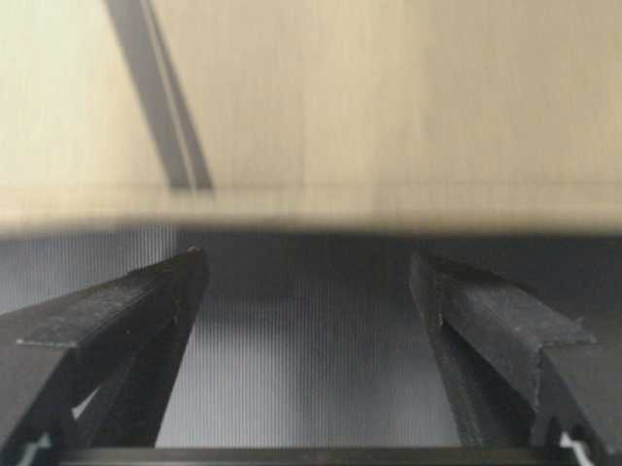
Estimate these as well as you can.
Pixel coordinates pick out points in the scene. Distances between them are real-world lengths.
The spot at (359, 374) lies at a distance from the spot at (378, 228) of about 4.4 cm.
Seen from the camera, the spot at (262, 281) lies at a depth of 18.5 cm.
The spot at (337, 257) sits 18.4 cm from the camera.
